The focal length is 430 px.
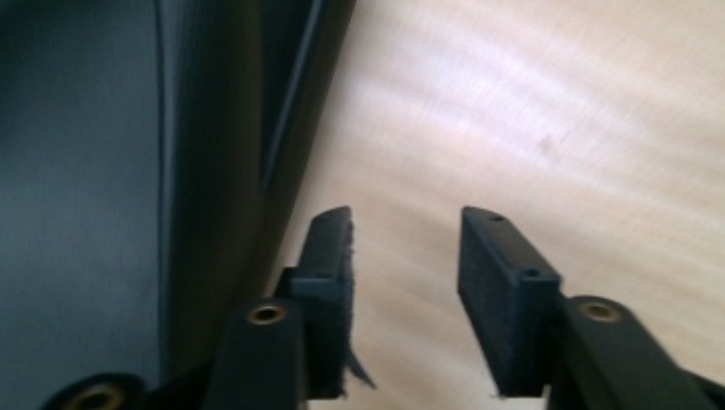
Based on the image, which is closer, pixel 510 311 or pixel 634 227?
pixel 510 311

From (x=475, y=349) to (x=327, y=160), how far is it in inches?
3.01

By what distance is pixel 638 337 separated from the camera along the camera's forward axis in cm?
6.2

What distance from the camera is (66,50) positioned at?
145 mm

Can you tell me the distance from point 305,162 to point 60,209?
0.242 ft

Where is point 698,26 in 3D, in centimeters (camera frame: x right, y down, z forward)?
(11.4, -6.1, 14.5)

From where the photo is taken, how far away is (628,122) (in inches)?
5.60

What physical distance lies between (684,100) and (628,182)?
35mm

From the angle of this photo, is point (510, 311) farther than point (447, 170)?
No

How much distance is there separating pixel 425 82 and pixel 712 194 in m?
0.10

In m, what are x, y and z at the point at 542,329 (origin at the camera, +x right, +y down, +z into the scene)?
(0.031, 0.021, 0.073)

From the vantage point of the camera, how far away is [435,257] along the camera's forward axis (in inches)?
5.43

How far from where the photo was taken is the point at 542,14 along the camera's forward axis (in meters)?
0.15

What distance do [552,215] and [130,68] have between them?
0.14m

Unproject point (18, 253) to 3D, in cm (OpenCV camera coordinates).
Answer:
(-10.2, 1.5, 13.0)

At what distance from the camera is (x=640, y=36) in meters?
0.14

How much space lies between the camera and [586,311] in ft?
0.23

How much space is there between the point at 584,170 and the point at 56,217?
16.5 centimetres

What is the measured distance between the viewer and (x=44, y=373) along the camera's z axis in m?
0.13

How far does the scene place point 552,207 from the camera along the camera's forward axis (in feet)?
0.46
